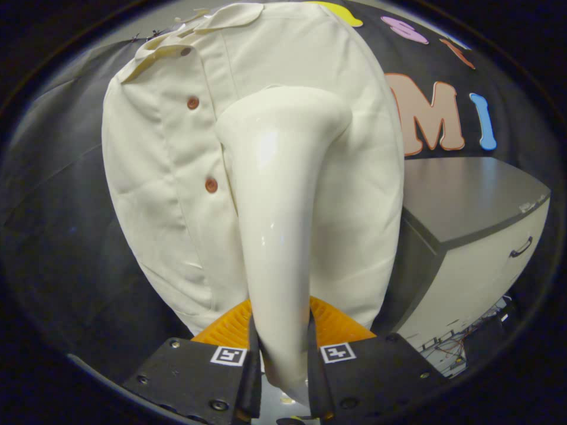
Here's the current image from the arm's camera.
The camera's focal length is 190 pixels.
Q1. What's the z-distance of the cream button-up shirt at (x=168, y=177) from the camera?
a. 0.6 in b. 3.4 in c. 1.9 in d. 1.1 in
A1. b.

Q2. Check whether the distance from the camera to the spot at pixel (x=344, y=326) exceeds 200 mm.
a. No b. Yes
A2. a.

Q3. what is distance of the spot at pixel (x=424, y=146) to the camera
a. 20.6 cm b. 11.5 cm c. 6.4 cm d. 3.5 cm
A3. a.

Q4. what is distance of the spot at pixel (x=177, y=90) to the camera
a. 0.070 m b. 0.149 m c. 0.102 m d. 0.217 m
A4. a.

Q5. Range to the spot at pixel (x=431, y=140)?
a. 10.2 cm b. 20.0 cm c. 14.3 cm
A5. b.

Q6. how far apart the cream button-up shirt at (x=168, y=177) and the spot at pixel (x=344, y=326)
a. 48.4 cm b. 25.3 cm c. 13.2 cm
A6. c.

